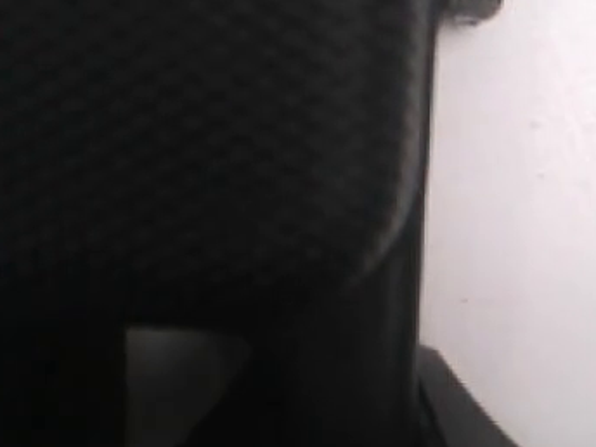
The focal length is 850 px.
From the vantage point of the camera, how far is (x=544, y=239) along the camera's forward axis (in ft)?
0.40

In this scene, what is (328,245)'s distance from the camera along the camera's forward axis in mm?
73

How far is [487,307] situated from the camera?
0.12m

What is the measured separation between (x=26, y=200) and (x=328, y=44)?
0.03m

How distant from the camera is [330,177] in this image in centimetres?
7.2

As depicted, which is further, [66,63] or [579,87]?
[579,87]

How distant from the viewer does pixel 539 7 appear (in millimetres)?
115

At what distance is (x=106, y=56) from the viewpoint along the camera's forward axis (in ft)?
0.23

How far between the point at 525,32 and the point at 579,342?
0.148 feet

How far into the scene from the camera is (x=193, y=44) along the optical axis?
69 millimetres

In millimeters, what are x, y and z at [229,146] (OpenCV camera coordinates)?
(-6, -6, 71)

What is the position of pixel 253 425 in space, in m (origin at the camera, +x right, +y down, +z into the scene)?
(-0.005, 0.021, 0.091)

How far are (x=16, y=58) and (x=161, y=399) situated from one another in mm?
69

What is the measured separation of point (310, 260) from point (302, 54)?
0.057 feet

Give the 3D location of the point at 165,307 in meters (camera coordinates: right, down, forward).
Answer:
(-0.011, 0.007, 0.073)

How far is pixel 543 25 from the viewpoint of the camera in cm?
11.5

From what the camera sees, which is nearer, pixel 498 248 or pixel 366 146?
pixel 366 146

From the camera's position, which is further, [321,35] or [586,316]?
[586,316]

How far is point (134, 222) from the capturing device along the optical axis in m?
0.07
